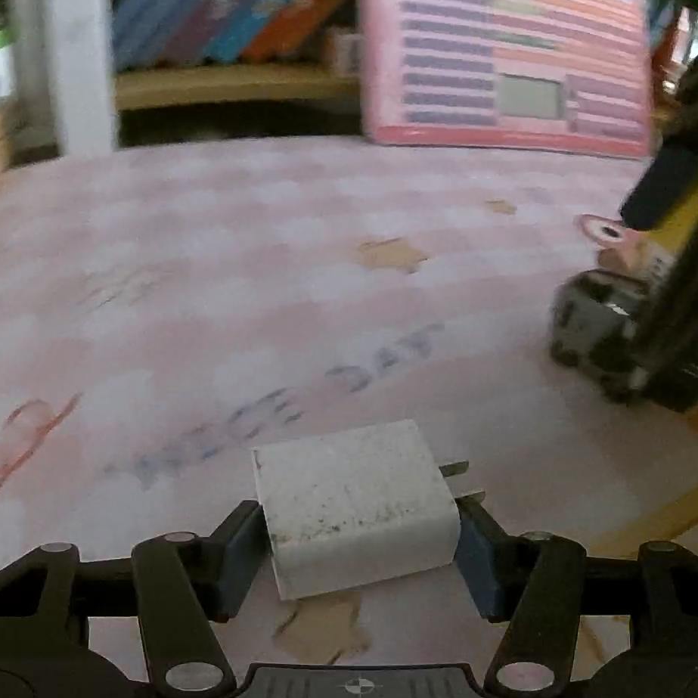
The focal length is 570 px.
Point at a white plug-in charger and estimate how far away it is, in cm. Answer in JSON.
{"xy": [361, 507], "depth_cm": 13.3}
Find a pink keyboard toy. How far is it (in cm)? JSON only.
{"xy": [504, 58], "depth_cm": 42.2}
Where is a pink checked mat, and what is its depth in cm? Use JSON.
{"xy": [178, 277], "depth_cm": 26.1}
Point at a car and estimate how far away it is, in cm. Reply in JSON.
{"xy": [594, 327], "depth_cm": 22.3}
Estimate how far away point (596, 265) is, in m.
0.319
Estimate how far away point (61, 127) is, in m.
0.348
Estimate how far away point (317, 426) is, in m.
0.203
